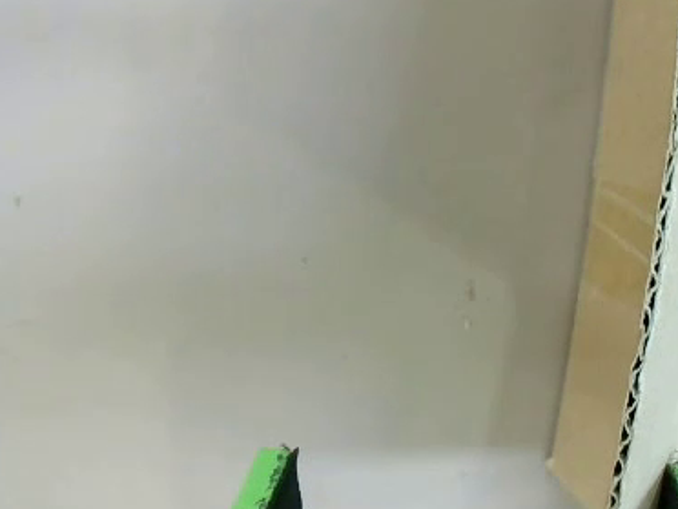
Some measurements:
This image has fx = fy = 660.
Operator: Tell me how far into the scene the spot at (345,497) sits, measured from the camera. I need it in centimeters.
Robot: Somewhere near 29.1 cm.
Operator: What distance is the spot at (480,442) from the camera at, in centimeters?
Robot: Maybe 29.8 cm.
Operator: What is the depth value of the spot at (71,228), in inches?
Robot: Estimated at 9.8 in.
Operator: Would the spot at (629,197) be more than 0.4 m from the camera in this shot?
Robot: no
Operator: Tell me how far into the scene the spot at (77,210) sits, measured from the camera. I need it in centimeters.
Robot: It's 24.9 cm away.
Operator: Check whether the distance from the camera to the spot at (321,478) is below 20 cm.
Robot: no
